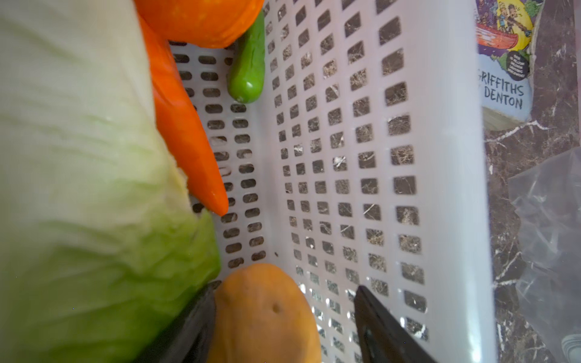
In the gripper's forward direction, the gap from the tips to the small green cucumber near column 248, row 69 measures eight centimetres.
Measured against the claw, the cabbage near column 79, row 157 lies left.
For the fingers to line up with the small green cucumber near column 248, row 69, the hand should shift two centimetres to the left.
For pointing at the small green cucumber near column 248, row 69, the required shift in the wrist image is up.
